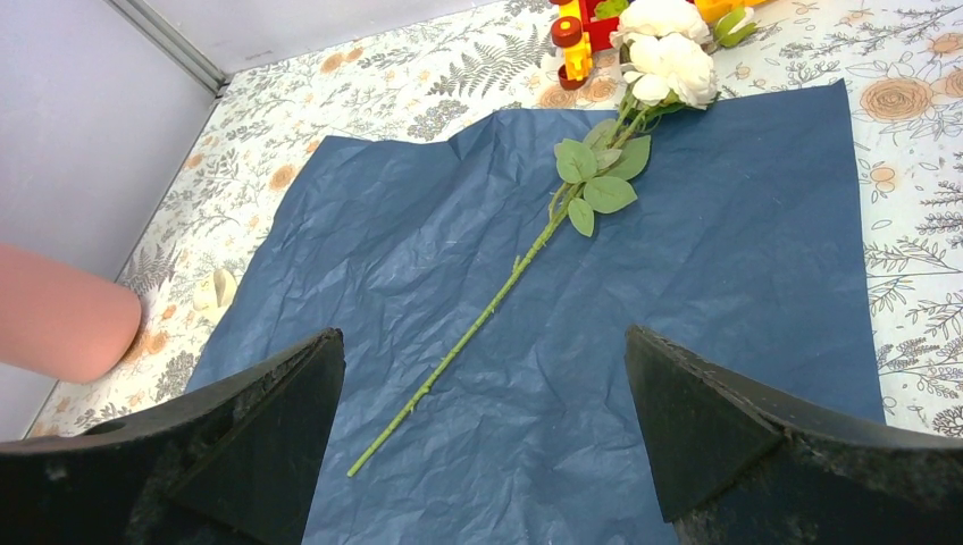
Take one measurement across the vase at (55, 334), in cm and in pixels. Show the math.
True size: about 12.1 cm
Edge pixels: (43, 375), (75, 269)
Apparent size = sqrt((75 - 43)^2 + (375 - 269)^2) = 111 px
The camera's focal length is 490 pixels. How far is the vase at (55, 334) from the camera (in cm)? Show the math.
Depth = focal length * true size / apparent size = 490 * 12.1 / 111 = 53.4 cm
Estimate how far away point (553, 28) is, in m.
0.448
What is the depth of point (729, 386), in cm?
9.5
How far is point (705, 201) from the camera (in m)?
0.361
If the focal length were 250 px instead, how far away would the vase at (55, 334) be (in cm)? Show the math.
Depth = focal length * true size / apparent size = 250 * 12.1 / 111 = 27.3 cm
